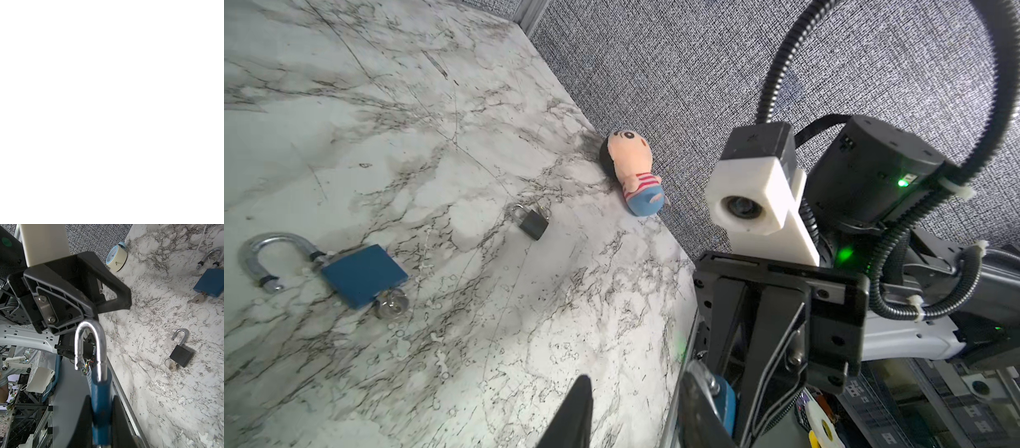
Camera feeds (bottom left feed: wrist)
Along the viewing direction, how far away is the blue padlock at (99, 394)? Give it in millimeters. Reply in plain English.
Relative to the camera, the blue padlock at (99, 394) sits at a depth of 73 millimeters.

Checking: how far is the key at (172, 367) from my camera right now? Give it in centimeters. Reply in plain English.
Looking through the camera, the key at (172, 367) is about 25.1 centimeters away.

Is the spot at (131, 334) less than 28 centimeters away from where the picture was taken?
nope

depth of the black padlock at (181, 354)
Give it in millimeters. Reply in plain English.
The camera is separated from the black padlock at (181, 354) by 238 millimeters.

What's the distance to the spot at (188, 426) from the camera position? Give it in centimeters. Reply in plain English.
From the lens, the spot at (188, 426) is about 21.3 centimeters away.

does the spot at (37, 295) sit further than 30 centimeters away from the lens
nope

